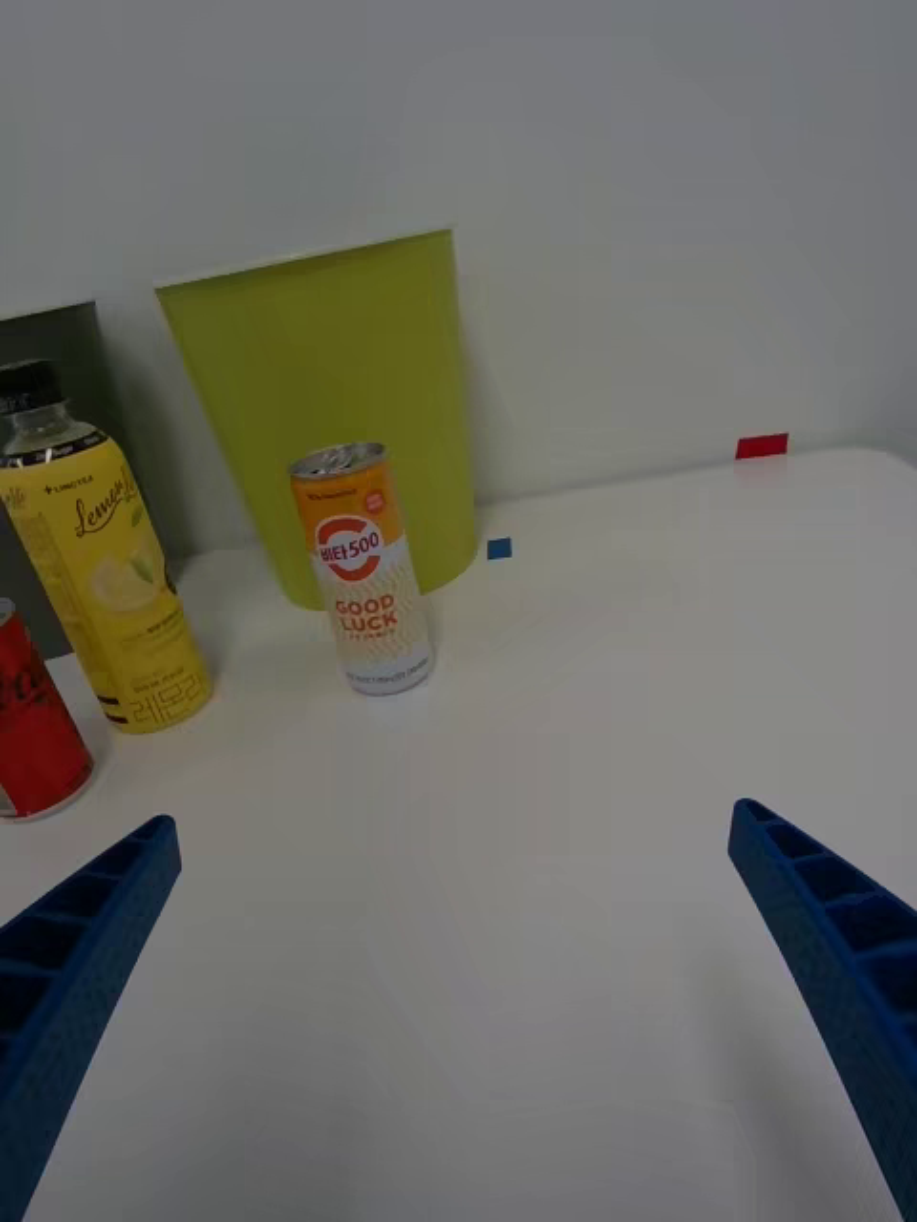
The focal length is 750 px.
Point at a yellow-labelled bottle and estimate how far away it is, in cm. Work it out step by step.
Position in the image: (81, 516)
Endpoints: (37, 569), (148, 517)
Apparent size = sqrt((148 - 37)**2 + (569 - 517)**2) = 123 px
True size ~ 6.2 cm
Distance from the camera = focal length * true size / apparent size = 750 * 6.2 / 123 = 37.8 cm
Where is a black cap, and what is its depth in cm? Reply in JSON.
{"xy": [39, 375], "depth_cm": 36.2}
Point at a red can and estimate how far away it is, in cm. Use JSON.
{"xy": [42, 757], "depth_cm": 37.1}
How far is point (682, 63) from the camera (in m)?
0.517
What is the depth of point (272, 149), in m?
0.535
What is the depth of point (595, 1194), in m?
0.198
